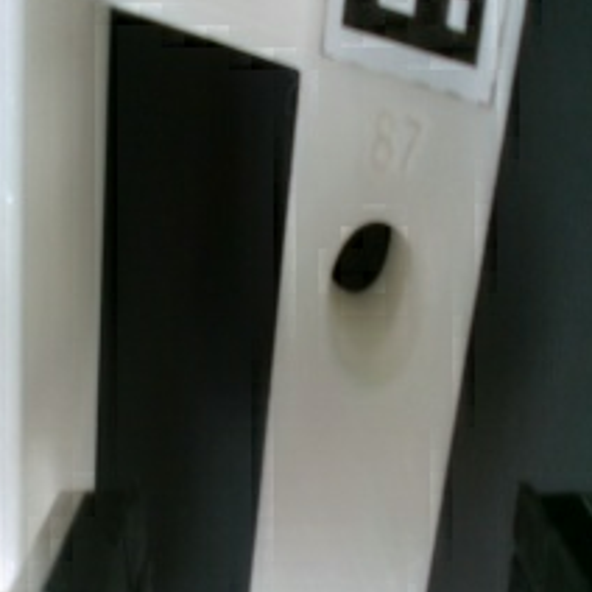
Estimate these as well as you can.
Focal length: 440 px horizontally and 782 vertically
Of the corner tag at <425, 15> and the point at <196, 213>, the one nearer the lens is the corner tag at <425, 15>.
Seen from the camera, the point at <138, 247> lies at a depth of 9.9 cm.
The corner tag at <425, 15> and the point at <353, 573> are 5.6 cm apart.
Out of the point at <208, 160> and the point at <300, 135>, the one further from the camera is the point at <208, 160>.
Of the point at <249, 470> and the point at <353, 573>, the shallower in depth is the point at <353, 573>.
